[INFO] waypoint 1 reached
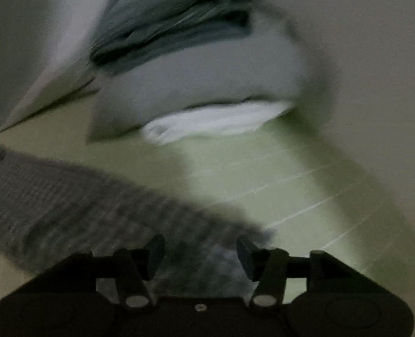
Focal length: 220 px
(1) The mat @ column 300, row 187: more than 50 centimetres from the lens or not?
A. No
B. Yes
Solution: A
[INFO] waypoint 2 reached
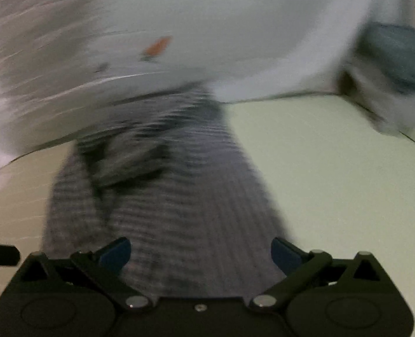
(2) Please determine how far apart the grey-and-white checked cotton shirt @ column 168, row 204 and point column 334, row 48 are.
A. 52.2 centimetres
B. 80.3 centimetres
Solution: A
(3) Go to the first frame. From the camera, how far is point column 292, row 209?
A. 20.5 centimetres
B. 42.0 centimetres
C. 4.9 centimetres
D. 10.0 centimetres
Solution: A
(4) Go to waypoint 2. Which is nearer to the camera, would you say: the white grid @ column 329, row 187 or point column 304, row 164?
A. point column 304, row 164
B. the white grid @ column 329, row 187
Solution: B
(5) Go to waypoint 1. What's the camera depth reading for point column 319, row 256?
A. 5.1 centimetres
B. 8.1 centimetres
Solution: B
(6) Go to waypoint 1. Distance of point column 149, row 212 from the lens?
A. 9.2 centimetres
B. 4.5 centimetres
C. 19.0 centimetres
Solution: C
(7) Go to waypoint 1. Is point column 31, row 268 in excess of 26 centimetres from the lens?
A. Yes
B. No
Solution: B
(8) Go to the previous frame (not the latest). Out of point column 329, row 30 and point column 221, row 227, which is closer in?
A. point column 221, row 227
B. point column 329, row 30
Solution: A
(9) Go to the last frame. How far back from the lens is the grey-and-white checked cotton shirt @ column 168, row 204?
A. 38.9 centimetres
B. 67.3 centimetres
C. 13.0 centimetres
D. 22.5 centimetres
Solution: D
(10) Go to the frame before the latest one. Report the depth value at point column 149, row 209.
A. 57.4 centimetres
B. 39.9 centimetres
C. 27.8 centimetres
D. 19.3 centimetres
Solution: D
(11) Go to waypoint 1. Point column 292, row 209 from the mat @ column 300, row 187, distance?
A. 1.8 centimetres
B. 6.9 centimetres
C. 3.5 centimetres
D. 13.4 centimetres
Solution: C
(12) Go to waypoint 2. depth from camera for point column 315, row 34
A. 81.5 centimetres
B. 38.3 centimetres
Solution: B
